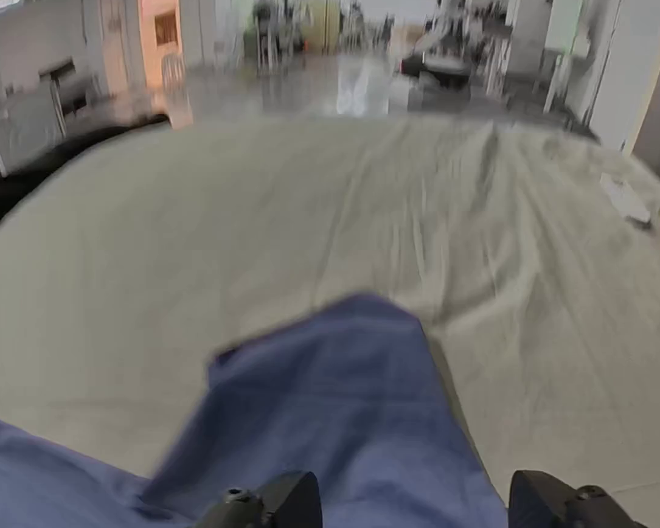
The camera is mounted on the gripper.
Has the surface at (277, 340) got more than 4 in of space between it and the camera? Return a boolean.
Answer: true
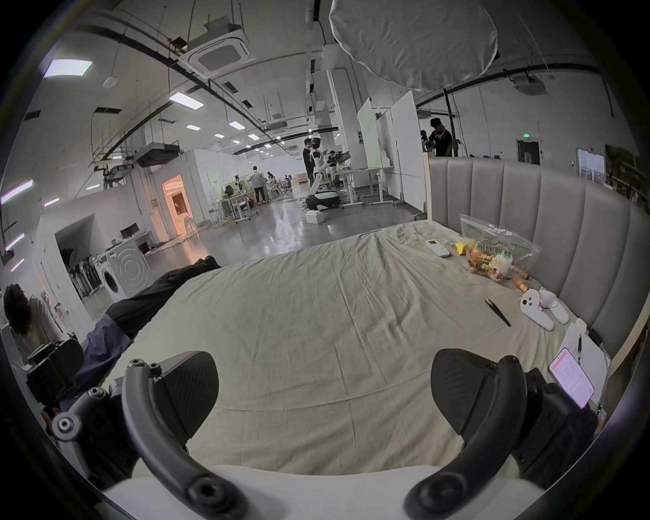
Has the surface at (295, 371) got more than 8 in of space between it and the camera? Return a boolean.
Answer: true
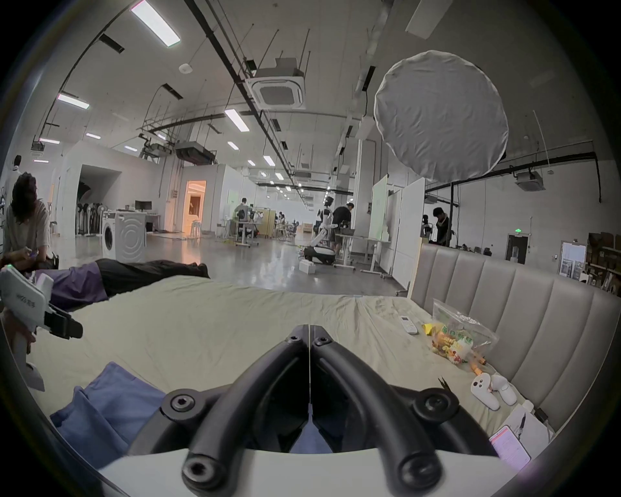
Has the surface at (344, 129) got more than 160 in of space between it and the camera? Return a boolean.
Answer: true
